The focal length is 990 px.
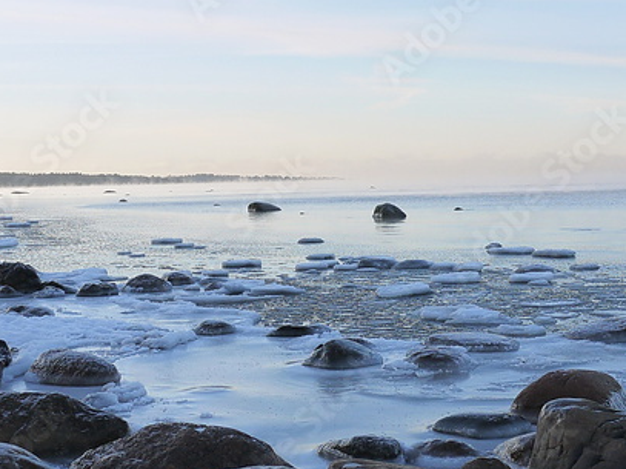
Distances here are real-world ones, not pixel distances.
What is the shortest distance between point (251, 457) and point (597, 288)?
9353 millimetres

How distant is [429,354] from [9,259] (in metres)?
13.8

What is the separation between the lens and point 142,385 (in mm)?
7400

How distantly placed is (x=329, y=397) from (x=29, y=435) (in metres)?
2.18

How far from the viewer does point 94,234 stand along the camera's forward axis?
27760 mm

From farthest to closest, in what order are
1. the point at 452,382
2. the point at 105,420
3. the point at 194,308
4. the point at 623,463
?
the point at 194,308 → the point at 452,382 → the point at 105,420 → the point at 623,463

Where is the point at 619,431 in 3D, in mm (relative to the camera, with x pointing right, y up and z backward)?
(1501, -966, -4732)

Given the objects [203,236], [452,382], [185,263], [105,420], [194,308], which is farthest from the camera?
[203,236]

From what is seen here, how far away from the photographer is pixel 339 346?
822 centimetres

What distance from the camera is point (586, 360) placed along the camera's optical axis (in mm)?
8115

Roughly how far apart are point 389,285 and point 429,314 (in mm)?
2840

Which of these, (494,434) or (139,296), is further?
(139,296)

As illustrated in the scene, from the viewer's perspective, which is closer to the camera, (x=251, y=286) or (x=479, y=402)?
(x=479, y=402)

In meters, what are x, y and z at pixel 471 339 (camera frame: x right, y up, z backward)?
(1.45, -0.96, -8.97)

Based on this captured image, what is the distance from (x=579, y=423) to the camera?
488 centimetres

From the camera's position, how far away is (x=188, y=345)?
941 cm

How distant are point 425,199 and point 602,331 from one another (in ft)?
134

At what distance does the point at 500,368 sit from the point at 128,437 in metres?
3.99

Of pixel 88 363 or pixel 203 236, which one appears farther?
pixel 203 236

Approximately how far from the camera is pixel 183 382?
767 centimetres

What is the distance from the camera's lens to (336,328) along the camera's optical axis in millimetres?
10185

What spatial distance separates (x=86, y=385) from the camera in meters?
7.45

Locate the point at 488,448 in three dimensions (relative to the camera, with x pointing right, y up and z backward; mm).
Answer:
(1010, -1233, -5591)
